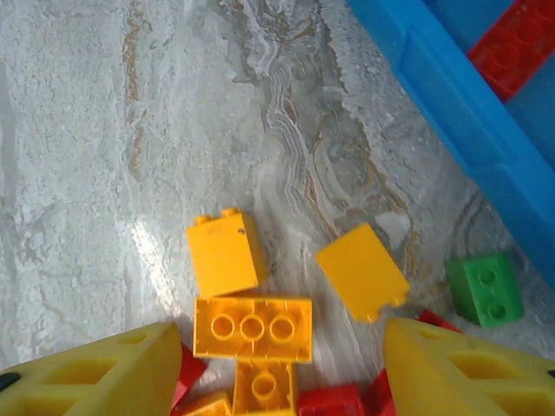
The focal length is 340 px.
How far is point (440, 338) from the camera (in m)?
0.077
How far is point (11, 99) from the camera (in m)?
0.237
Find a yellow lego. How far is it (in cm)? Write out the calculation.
Position in the image: (367, 279)
Opposite edges: (340, 237), (383, 305)
Size in the image = √((383 − 340)² + (305 − 237)²) = 80 px
Actual size ≈ 3.9 cm
Distance = focal length × actual size / size in the image = 340 × 3.9 / 80 = 16.6 cm
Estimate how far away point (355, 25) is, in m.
0.211
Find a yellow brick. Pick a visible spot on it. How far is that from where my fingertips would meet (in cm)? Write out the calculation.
Where the fingertips would meet: at (282, 336), depth ≈ 9.3 cm
Yellow brick: at (258, 328), depth ≈ 18.2 cm
Forward = object depth − fingertip depth = 18.2 − 9.3 = 8.9 cm
Right of the fingertips ≈ -1.2 cm
Down from the fingertips ≈ 2.9 cm
Straight-line distance = √(forward² + right² + down²) = √(8.9² + (-1.2)² + 2.9²) = 9.4 cm
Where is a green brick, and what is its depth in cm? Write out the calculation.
Position in the image: (484, 288)
Opposite edges: (476, 258), (493, 325)
Size in the image = √((493 − 476)² + (325 − 258)²) = 69 px
Actual size ≈ 3.2 cm
Distance = focal length × actual size / size in the image = 340 × 3.2 / 69 = 15.8 cm
